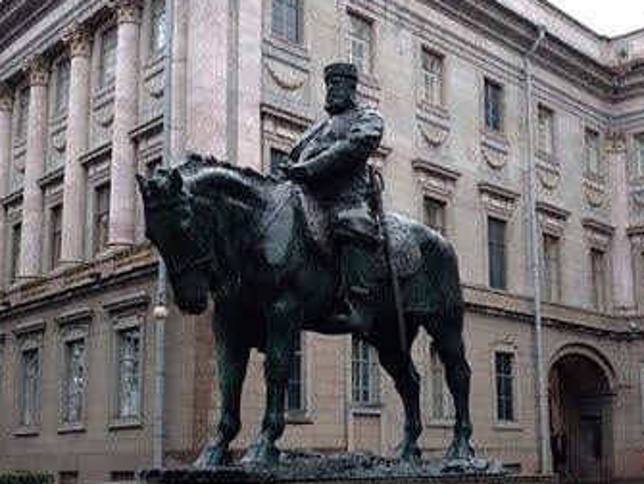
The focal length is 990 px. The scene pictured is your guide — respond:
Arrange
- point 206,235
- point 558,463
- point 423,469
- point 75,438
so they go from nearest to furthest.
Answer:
point 206,235, point 423,469, point 75,438, point 558,463

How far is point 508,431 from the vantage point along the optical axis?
30.6 m

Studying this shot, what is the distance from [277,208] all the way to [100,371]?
17.9 meters

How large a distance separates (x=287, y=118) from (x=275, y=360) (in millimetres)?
17083

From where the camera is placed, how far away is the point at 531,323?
3236 cm

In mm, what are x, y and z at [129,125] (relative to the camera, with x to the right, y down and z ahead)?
(-5194, -3136, 27215)

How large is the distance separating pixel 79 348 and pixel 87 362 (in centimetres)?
98

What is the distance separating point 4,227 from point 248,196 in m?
25.7

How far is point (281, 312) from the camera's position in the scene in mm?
9041

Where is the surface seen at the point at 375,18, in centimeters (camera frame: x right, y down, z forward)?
(157, -647, 2905)

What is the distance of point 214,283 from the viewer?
28.8ft

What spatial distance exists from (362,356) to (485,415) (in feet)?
18.7

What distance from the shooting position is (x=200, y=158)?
29.2 ft

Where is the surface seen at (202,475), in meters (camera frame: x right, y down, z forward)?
(-1.02, 2.01, 8.50)

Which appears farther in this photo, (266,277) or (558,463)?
(558,463)

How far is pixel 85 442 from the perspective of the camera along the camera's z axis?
85.4 ft

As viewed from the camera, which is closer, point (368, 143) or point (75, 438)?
point (368, 143)

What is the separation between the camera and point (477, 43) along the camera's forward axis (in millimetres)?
32880

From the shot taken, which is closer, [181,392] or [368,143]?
[368,143]

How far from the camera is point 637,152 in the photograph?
38.6 metres

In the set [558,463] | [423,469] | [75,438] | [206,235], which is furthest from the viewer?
[558,463]

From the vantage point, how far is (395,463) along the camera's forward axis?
32.6 feet

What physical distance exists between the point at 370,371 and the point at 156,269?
6402 millimetres
